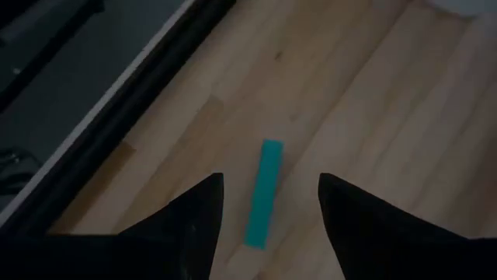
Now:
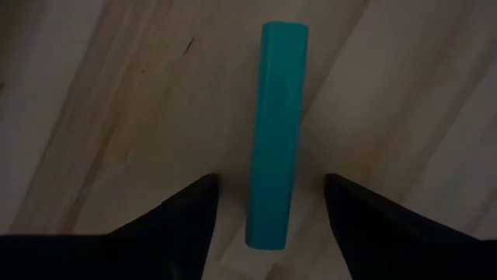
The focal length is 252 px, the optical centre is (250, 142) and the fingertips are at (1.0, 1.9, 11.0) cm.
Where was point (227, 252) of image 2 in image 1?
[231, 259]
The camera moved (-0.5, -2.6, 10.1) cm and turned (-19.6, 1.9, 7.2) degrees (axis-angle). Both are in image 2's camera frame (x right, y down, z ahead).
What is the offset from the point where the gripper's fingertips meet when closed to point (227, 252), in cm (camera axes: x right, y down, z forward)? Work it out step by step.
Match in image 1: (231, 259)
Lens distortion: small
Corrected for the turn = (231, 259) rotated by (19.6, -1.9, -7.2) degrees = (233, 168)
Shift in y = 168 - 252 = -84 px
Pixels from centre = 168 - 142 = 26 px
Depth = (focal length · move down - pixels from centre · move ahead) / shift = (252 · (-2.6) - 26 · 10.1) / (-84) = (-655.2 - 262.6) / (-84) = -917.8 / (-84) = 10.9 cm
Right of the camera = (x - centre x) · depth / focal length = (227 - 250) · 10.9 / 252 = -1.0 cm
Down from the camera = (y - centre y) · depth / focal length = (252 - 142) · 10.9 / 252 = 4.8 cm
From the fingertips = (right, down, depth) - fingertips = (-1.0, 4.8, 10.9) - (1.0, 1.9, 11.0) = (-2.0, 2.9, -0.1) cm
Would closing now pinch that exact spot? no
